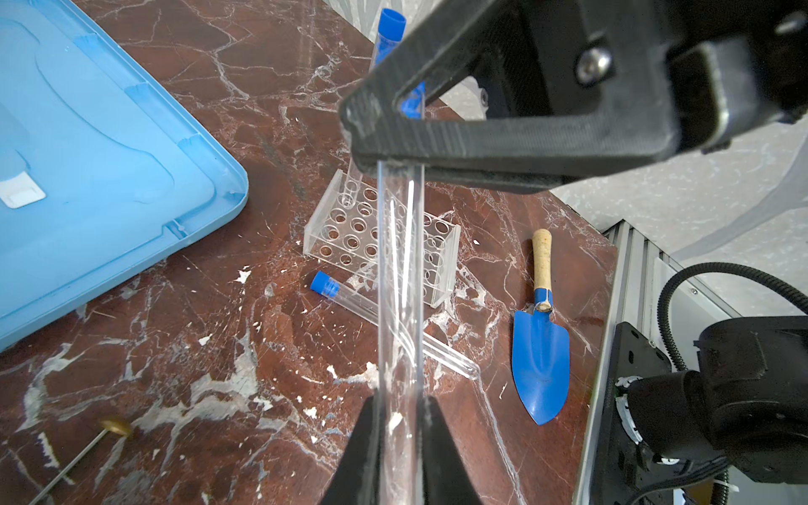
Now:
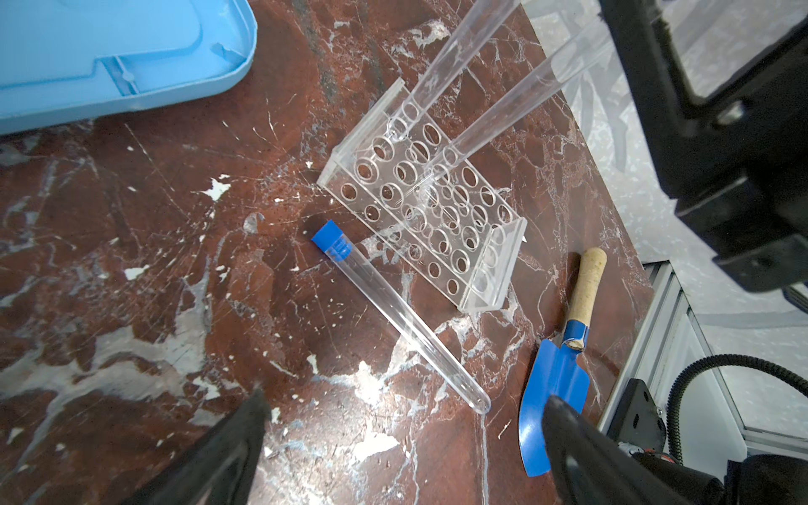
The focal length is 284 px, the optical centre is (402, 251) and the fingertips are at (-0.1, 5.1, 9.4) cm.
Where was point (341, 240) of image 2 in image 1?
[329, 282]
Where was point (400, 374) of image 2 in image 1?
[398, 365]
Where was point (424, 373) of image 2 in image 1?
[419, 361]
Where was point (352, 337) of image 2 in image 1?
[356, 347]
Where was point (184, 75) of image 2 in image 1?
[211, 216]
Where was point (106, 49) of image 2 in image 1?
[166, 217]
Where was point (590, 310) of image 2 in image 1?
[548, 277]
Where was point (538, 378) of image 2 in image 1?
[521, 342]
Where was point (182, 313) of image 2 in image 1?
[237, 358]
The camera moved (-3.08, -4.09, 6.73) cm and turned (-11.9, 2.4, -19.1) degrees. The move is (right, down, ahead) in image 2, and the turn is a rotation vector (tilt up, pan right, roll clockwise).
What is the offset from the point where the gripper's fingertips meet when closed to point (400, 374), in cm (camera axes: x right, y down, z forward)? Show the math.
Same point in image 1: (398, 365)
Lens distortion: small
With the camera's turn undone = (398, 365) rotated by (11.9, -2.4, 19.1) degrees = (361, 293)
Shift in y = 293 - 374 = -81 px
Pixels from centre = 293 - 251 = 42 px
Depth = (focal length * move down - pixels from centre * move ahead) / shift = (284 * (-4.09) - 42 * 6.73) / (-81) = (-1161.56 - 282.66) / (-81) = -1444.22 / (-81) = 17.8 cm
Right of the camera: about -0.2 cm
Down from the camera: about 7.2 cm
Offset = (right, down, depth) - fingertips = (-0.2, 7.2, 17.8) - (-0.1, 5.1, 9.4) = (-0.1, 2.1, 8.4) cm
Between the fingers? no
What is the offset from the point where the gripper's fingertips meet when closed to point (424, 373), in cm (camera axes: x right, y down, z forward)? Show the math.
Same point in image 1: (419, 361)
Lens distortion: small
With the camera's turn undone = (419, 361) rotated by (11.9, -2.4, 19.1) degrees = (381, 296)
Shift in y = 296 - 373 = -77 px
Pixels from centre = 296 - 251 = 45 px
Depth = (focal length * move down - pixels from centre * move ahead) / shift = (284 * (-4.09) - 45 * 6.73) / (-77) = (-1161.56 - 302.85) / (-77) = -1464.41 / (-77) = 19.0 cm
Right of the camera: about 1.5 cm
Down from the camera: about 7.7 cm
Offset = (right, down, depth) - fingertips = (1.5, 7.7, 19.0) - (-0.1, 5.1, 9.4) = (1.6, 2.6, 9.6) cm
Between the fingers? no
